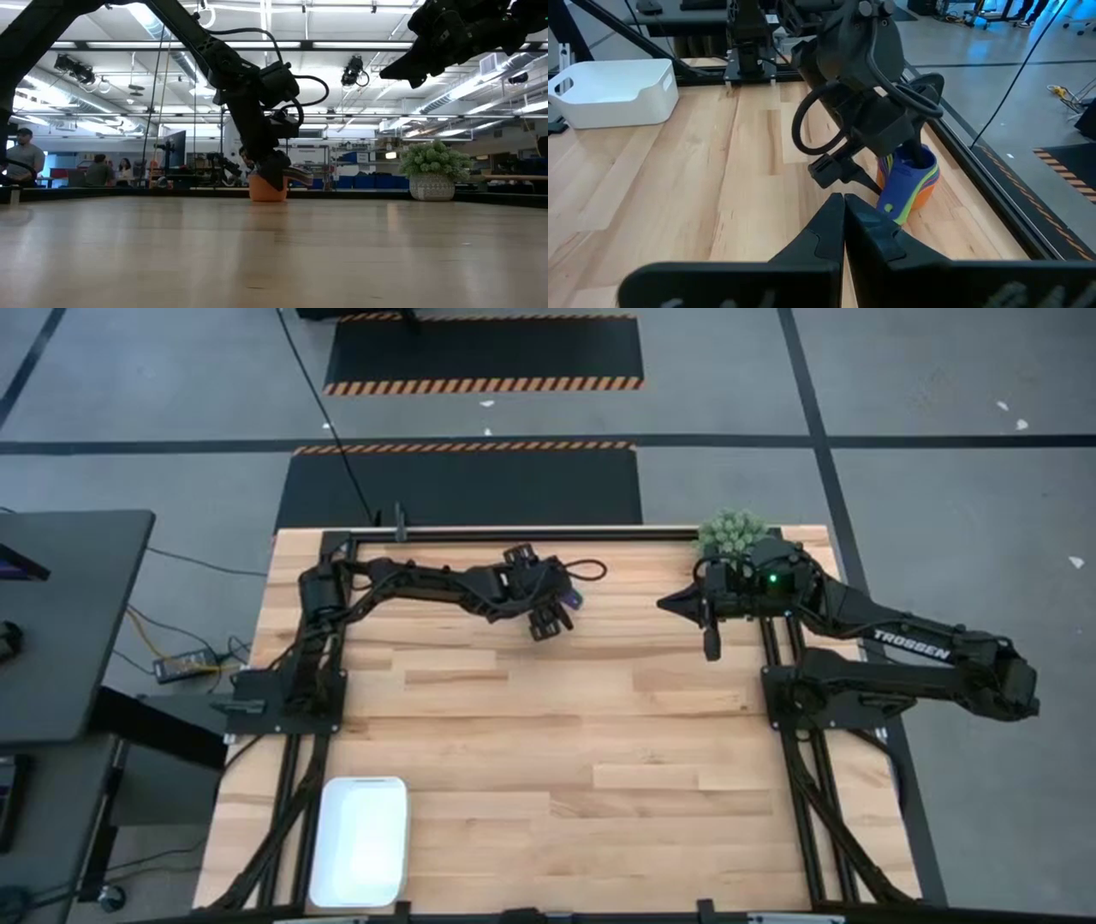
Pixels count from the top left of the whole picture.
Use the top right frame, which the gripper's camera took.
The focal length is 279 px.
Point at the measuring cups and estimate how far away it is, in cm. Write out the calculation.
Position in the image: (907, 184)
Edges: (907, 218), (908, 154)
Size in the image = √((908 − 907)² + (218 − 154)²) = 64 px
Actual size ≈ 8.4 cm
Depth = focal length × actual size / size in the image = 279 × 8.4 / 64 = 36.6 cm
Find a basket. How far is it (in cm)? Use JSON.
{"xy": [617, 85], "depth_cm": 58.1}
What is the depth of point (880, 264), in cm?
6.4
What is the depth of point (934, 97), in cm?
32.7
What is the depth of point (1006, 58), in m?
3.126
